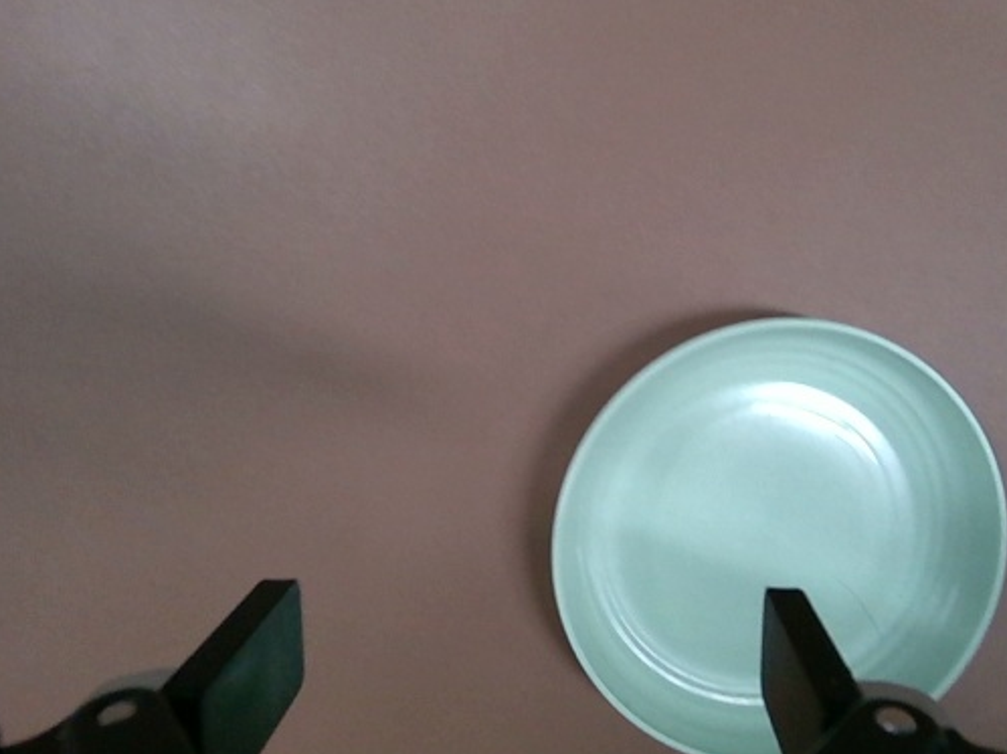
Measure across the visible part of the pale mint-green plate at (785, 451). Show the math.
Actual size ~ 19.6 cm
Edge pixels: (564, 626), (987, 443)
Size in the image = sqrt((987 - 564)**2 + (626 - 443)**2) = 461 px
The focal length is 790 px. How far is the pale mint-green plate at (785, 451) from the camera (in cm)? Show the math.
Depth = focal length * actual size / size in the image = 790 * 19.6 / 461 = 33.6 cm
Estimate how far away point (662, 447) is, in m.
0.341
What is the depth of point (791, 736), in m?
0.128
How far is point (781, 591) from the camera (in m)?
0.146
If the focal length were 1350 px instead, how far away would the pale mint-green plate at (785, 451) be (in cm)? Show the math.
Depth = focal length * actual size / size in the image = 1350 * 19.6 / 461 = 57.4 cm
